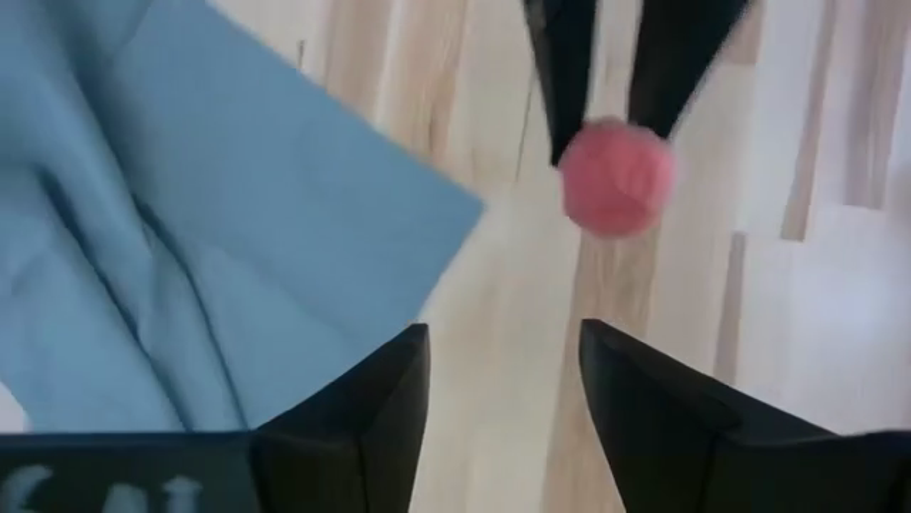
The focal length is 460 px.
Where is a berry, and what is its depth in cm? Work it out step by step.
Pixel: (614, 174)
Edges: (591, 233), (637, 125)
Size in pixels = √((637 - 591)² + (233 - 125)²) = 117 px
True size ≈ 2.7 cm
Depth = focal length × true size / size in pixels = 460 × 2.7 / 117 = 10.6 cm
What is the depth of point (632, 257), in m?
0.273
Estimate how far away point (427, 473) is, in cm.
27.0
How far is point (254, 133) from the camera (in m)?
0.268
